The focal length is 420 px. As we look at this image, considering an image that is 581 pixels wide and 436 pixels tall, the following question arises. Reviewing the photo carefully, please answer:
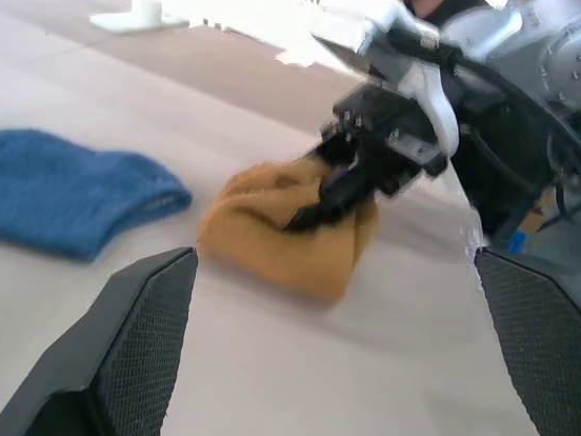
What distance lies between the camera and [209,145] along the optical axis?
1.015 ft

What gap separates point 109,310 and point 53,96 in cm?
29.7

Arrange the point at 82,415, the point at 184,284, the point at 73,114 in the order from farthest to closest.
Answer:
the point at 73,114, the point at 184,284, the point at 82,415

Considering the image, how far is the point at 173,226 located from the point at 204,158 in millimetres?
83

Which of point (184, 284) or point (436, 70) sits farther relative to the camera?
point (436, 70)

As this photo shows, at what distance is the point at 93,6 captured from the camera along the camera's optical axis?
53.5cm

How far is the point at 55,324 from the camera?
15.5cm

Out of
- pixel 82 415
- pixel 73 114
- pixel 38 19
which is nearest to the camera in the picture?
pixel 82 415

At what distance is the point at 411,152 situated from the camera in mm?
212

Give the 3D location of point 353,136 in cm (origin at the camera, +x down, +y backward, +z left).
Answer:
(-4.6, -23.4, -3.5)

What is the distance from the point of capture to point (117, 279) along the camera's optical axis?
0.08 meters

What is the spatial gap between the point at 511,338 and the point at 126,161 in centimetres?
21.1

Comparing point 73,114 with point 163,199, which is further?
point 73,114

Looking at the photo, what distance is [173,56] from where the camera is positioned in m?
0.46

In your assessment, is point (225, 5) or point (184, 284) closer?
point (184, 284)

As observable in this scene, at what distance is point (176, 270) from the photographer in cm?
8.8

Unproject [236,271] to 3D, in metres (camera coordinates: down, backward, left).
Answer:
(0.027, -0.207, 0.027)

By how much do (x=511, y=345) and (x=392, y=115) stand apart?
0.15 meters

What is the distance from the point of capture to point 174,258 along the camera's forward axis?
0.296 ft

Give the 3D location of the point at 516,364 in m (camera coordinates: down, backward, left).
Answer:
(0.030, -0.083, -0.046)

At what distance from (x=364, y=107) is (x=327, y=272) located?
0.09m

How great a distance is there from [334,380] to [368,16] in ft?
0.52

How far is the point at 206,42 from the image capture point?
0.54 m
